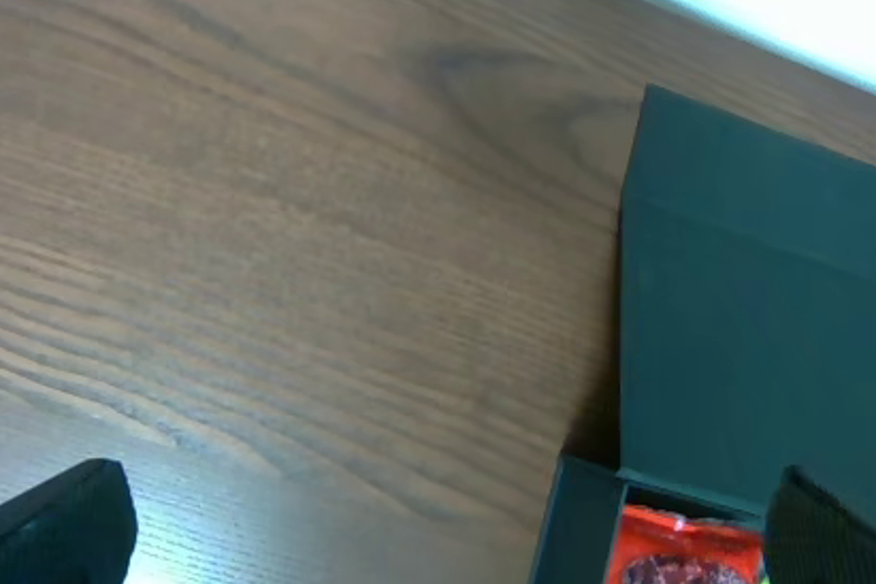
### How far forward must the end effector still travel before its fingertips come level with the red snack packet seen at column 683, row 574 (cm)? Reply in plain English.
The forward distance from the fingertips along the gripper's axis to the red snack packet seen at column 683, row 574 is 18.5 cm.

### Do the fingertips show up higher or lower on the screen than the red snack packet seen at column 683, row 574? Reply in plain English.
In the image, the fingertips appear higher than the red snack packet seen at column 683, row 574.

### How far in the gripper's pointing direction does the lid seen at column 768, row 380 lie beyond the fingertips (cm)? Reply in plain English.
The remaining forward travel before the fingers are even with the lid seen at column 768, row 380 is 24.6 cm.

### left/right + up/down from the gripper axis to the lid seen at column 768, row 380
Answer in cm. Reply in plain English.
To line the gripper up with the lid seen at column 768, row 380 in its own frame, it should move 18.1 cm right and 16.1 cm down.

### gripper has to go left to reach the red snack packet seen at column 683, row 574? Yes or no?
no

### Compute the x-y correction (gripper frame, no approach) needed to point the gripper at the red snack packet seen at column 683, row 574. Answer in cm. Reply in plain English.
To center the red snack packet seen at column 683, row 574 on the tool axis, the gripper moves 12.7 cm right and 24.3 cm down.

